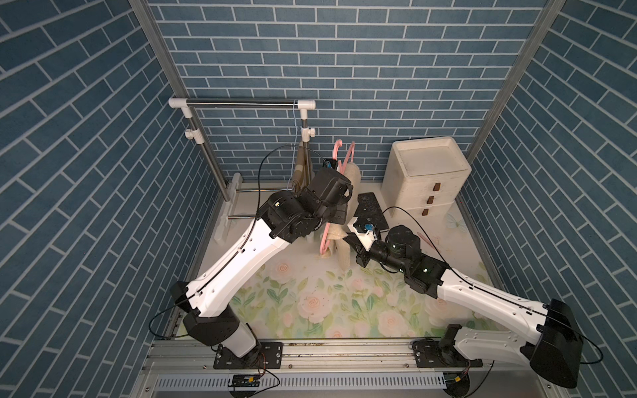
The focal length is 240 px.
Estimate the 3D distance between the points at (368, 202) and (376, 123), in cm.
34.6
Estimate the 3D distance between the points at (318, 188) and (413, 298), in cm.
64.9
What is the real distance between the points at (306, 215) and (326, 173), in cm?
8.4
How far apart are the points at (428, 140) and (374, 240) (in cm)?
58.7
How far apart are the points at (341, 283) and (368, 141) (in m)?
0.614
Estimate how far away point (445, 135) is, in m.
1.049
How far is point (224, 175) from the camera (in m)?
1.235
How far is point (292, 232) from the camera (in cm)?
41.1
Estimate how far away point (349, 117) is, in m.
1.000
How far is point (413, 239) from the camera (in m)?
0.547
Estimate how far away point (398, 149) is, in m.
1.004
